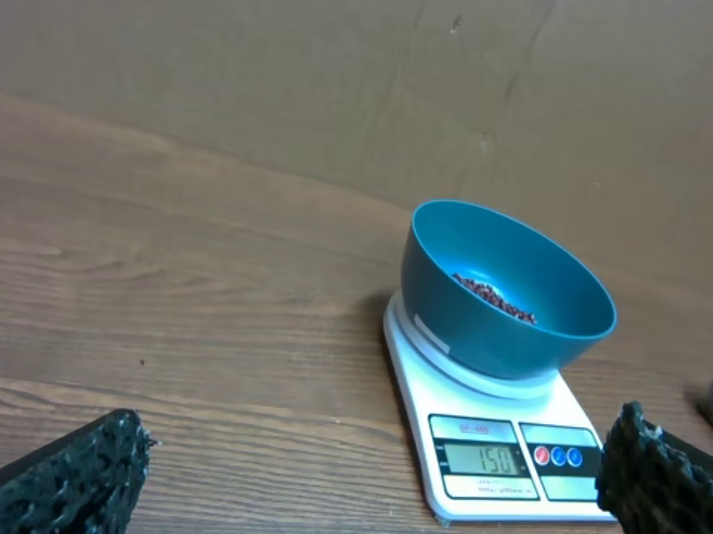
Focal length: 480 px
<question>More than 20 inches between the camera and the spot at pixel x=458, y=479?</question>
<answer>no</answer>
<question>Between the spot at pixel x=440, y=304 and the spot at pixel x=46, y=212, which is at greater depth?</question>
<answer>the spot at pixel x=46, y=212</answer>
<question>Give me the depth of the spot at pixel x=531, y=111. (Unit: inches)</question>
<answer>~23.8 inches</answer>
